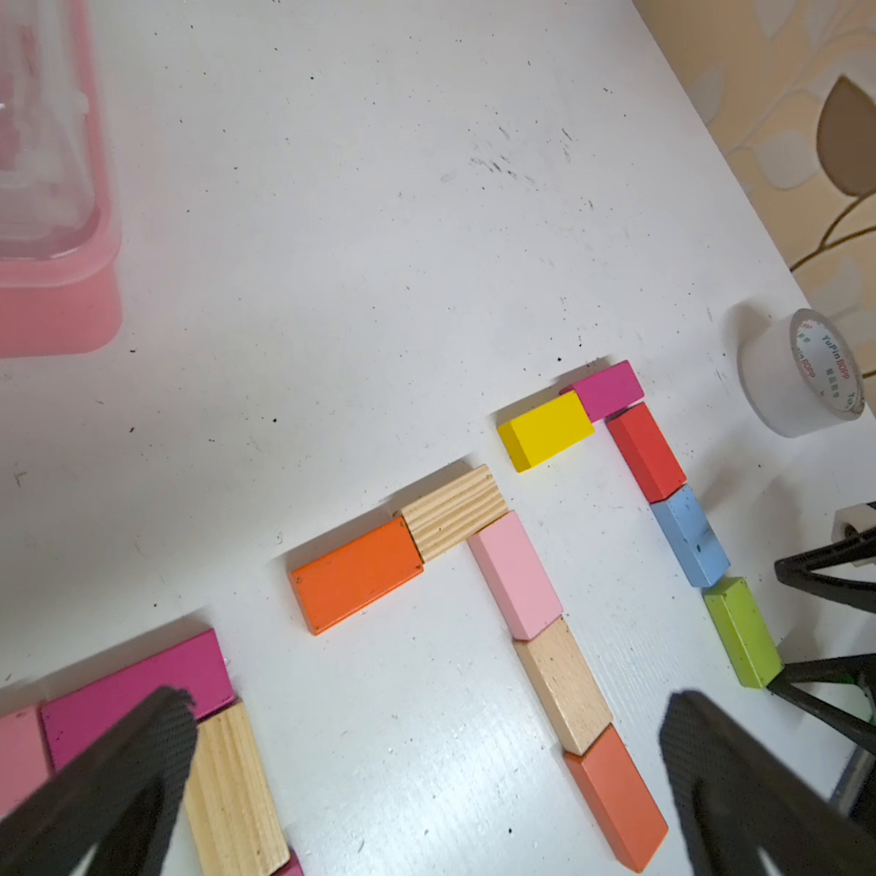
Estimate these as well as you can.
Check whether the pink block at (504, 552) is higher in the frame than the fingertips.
Yep
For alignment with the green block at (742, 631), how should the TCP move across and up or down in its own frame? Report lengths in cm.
right 21, down 17
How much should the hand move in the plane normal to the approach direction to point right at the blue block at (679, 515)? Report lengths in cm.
right 17, down 11
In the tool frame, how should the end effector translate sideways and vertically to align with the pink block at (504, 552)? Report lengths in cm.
right 4, down 8
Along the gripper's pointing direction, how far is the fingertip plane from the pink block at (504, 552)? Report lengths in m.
0.15
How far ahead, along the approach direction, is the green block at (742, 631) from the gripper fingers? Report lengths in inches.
7
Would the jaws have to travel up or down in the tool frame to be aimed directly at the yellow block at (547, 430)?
down
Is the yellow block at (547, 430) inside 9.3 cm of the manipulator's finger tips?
Nope
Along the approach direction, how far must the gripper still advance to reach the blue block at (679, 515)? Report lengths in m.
0.21
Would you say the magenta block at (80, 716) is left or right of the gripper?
left
